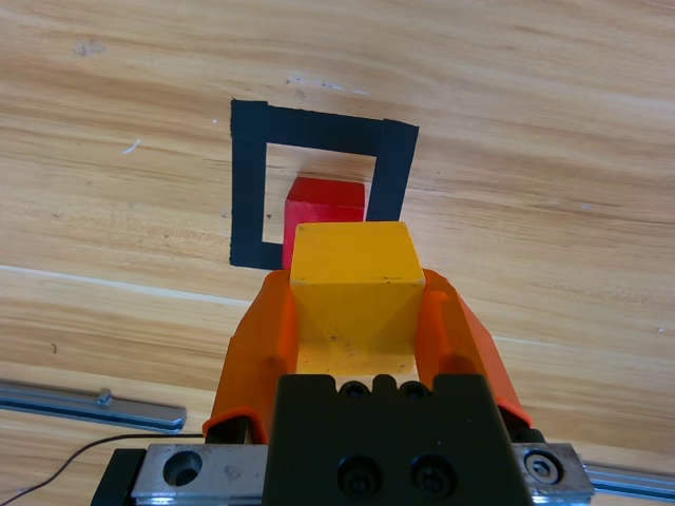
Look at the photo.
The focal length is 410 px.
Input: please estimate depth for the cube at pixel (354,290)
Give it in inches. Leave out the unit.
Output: 5.0
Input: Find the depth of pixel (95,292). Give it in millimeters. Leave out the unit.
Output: 289
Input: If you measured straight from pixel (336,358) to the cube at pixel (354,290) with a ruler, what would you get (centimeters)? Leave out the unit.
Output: 3.1
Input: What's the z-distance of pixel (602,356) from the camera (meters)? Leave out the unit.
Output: 0.288
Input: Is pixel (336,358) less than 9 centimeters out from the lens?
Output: no
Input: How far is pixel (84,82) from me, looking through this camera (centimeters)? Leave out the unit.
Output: 22.3
